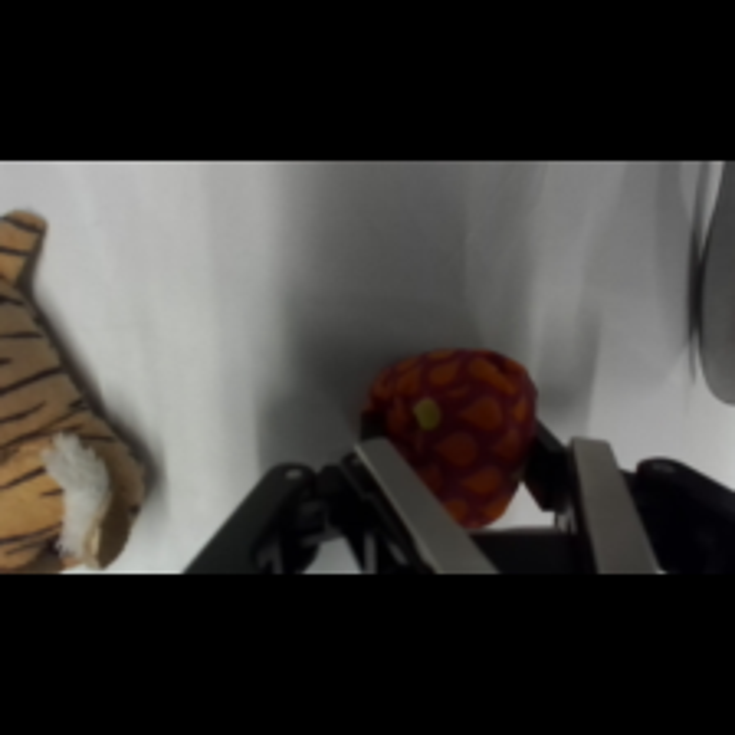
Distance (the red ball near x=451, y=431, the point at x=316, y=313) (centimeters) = 7.6
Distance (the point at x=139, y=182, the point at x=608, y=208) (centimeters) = 18.6
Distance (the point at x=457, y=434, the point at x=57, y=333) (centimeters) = 16.4
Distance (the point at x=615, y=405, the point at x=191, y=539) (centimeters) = 20.8
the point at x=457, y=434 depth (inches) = 5.0
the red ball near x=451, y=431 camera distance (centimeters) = 12.8
